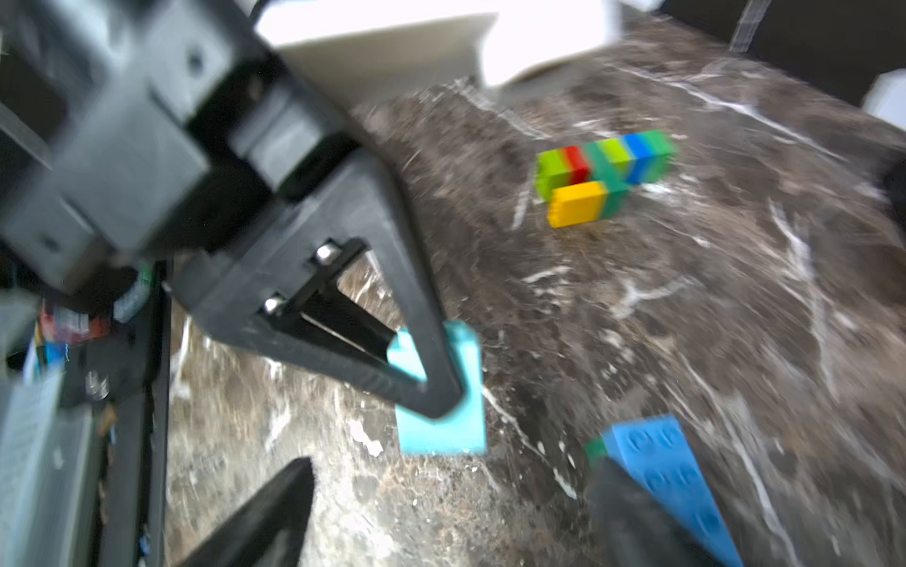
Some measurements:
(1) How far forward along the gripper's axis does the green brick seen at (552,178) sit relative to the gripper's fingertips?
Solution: around 9.6 inches
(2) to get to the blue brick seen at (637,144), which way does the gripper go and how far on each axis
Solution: right: 6.8 inches, up: 2.7 inches, forward: 10.3 inches
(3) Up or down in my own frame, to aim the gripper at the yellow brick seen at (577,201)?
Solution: up
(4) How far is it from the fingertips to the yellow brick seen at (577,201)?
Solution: around 9.6 inches
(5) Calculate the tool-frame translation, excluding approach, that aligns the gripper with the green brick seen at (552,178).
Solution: right: 3.7 inches, up: 1.7 inches
